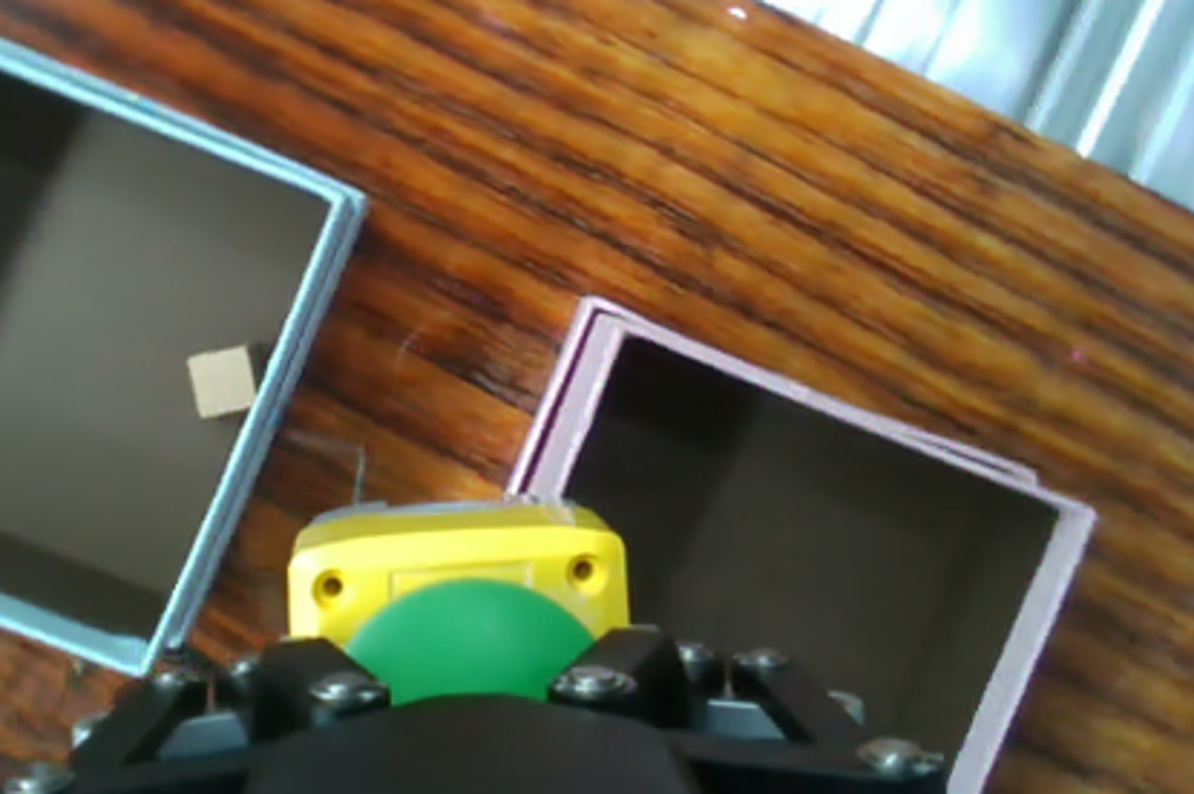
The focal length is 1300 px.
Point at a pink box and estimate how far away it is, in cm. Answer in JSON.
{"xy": [844, 542], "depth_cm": 42.6}
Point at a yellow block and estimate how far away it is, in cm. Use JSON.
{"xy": [332, 576], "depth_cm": 18.0}
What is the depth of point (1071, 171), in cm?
43.5
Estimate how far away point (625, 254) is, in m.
0.432
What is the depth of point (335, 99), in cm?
42.9
